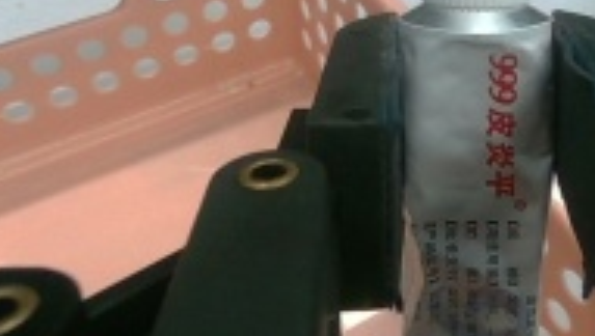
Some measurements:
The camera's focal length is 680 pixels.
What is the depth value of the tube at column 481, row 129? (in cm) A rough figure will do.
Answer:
About 9cm.
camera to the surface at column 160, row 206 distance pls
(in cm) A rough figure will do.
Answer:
I'd estimate 26cm.
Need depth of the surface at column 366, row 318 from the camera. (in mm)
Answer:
Depth: 223mm.
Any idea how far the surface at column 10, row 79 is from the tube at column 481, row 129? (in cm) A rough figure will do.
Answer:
roughly 20cm
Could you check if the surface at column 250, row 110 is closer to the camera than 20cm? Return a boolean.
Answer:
false
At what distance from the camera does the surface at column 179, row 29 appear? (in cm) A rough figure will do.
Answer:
The surface at column 179, row 29 sits about 26cm away.
